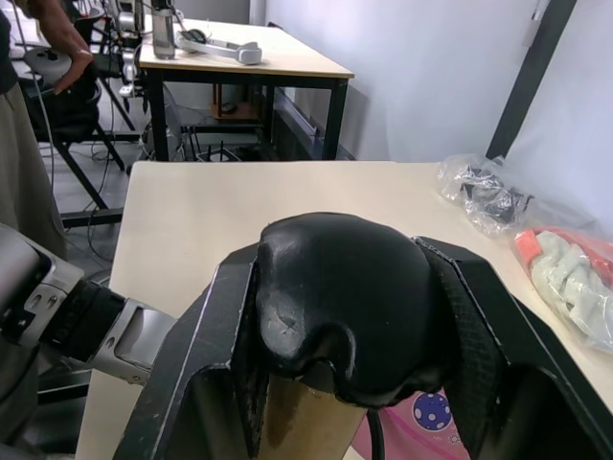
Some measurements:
Operator: Taking 4 centimeters as the threshold, is the black handle seen at column 350, row 307 beyond it from the camera?
[A] No [B] Yes
Robot: B
Operator: Taking 19 centimeters as the threshold, is the point at column 91, row 286 beyond it from the camera?
[A] Yes [B] No
Robot: A
Operator: Taking 200 centimeters as the threshold, is the point at column 474, row 193 beyond it from the camera?
[A] Yes [B] No
Robot: B
Operator: Taking 90 centimeters as the threshold, is the point at column 70, row 38 beyond it from the camera?
[A] Yes [B] No
Robot: B
Operator: Taking 10 centimeters as the threshold, is the point at column 446, row 318 beyond it from the camera?
[A] No [B] Yes
Robot: A
